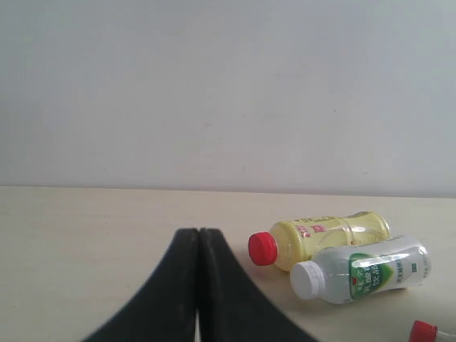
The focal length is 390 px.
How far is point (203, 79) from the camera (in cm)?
66.5
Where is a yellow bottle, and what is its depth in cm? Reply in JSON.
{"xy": [292, 240], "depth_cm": 48.9}
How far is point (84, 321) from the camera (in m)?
0.402
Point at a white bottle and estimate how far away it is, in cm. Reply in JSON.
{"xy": [340, 275], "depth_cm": 43.6}
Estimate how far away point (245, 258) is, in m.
0.535
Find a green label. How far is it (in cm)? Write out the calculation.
Position in the image: (369, 274)
Opposite edges: (371, 255), (371, 292)
Size in the image = 292 − 255 = 37 px
Real size ≈ 4.1 cm
Depth = focal length × real size / size in the image = 390 × 4.1 / 37 = 43.2 cm
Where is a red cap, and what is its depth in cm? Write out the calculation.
Position in the image: (262, 248)
Opposite edges: (262, 232), (262, 265)
Size in the image = 265 − 232 = 33 px
Real size ≈ 4.0 cm
Depth = focal length × real size / size in the image = 390 × 4.0 / 33 = 47.3 cm
